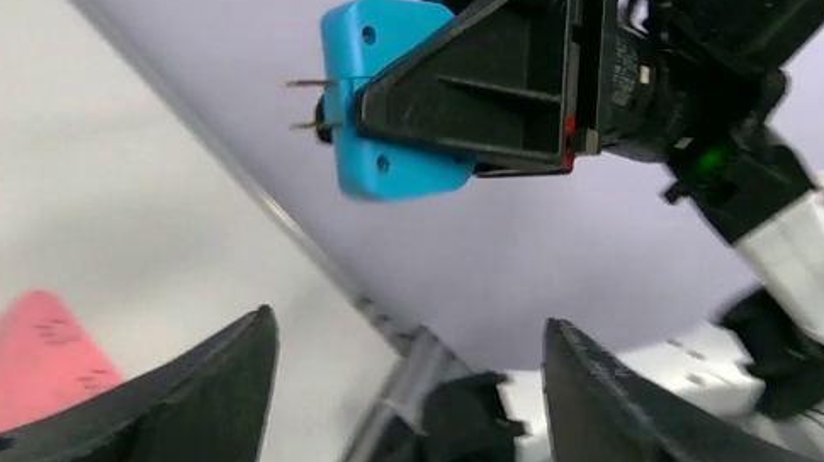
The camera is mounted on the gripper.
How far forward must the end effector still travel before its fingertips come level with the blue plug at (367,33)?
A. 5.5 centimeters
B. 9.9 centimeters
B.

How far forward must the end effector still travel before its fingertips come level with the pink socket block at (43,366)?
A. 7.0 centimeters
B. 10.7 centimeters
B.

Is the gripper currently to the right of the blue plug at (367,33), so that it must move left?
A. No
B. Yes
B.

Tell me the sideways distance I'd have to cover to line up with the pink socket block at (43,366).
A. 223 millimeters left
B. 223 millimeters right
A.

